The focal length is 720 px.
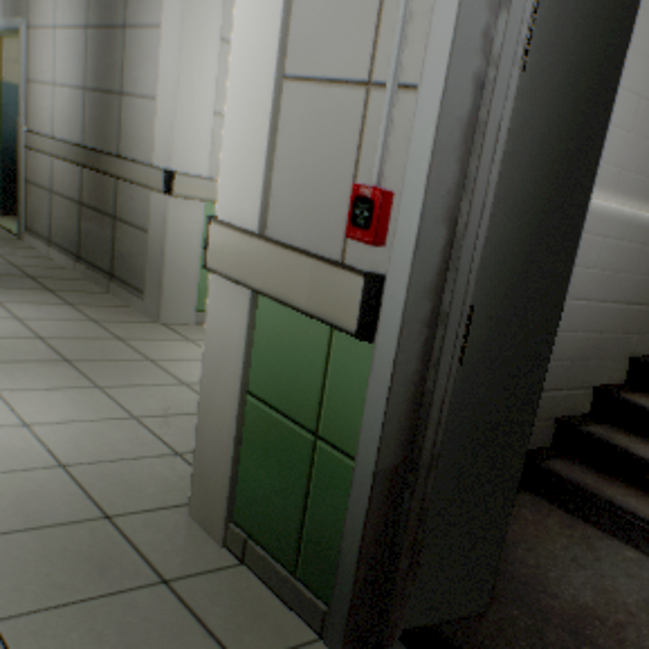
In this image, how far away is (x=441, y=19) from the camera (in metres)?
1.79

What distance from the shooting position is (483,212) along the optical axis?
76.9 inches

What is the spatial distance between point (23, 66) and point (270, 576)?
7451 mm

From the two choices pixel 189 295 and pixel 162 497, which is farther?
pixel 189 295

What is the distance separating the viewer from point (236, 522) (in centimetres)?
264

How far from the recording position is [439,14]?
180cm

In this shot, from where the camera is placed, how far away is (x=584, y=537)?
312 cm

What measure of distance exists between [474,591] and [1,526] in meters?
1.67

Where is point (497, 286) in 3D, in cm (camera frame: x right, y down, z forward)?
(51, -10, 206)

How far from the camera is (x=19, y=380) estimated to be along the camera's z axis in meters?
4.21

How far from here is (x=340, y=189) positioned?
215 centimetres

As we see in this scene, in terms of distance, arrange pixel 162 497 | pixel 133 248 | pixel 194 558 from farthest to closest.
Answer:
pixel 133 248
pixel 162 497
pixel 194 558

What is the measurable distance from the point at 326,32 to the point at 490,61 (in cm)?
56

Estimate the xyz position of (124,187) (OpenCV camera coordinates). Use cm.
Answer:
(-156, -105, 656)

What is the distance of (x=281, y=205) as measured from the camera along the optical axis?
239cm

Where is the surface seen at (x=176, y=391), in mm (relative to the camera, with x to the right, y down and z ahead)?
(-828, 429, 4408)

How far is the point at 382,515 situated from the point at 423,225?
819mm

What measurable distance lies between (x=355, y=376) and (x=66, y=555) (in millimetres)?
1224

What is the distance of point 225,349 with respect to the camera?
8.64 ft

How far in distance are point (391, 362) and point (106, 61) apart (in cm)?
566

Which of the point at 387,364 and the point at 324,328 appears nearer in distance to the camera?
the point at 387,364

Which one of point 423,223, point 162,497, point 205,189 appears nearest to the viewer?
point 423,223

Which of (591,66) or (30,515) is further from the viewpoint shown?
(30,515)
